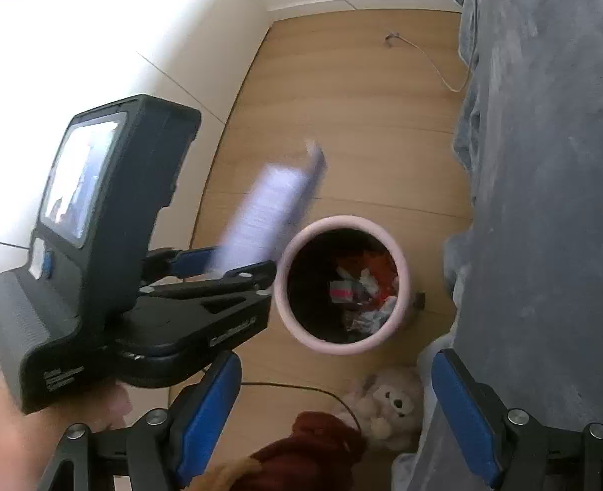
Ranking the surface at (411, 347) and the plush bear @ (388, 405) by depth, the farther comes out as the surface at (411, 347).
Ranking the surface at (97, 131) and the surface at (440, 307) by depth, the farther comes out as the surface at (440, 307).
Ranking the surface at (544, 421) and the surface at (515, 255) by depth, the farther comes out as the surface at (515, 255).
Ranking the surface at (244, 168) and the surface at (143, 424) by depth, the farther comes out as the surface at (244, 168).
